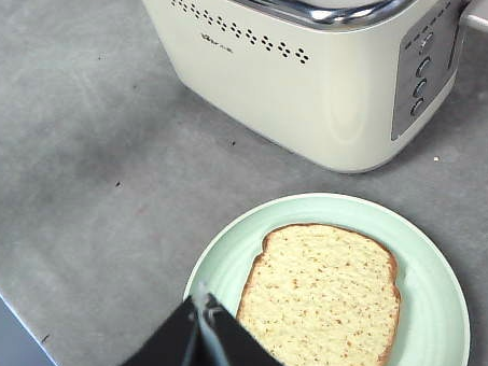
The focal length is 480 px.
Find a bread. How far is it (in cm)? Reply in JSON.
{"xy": [320, 298], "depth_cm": 35.7}
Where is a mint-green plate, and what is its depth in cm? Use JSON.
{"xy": [428, 361], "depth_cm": 33.5}
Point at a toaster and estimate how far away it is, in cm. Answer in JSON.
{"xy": [328, 54], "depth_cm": 28.9}
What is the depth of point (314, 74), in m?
0.311
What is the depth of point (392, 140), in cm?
37.0
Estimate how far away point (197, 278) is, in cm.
39.2
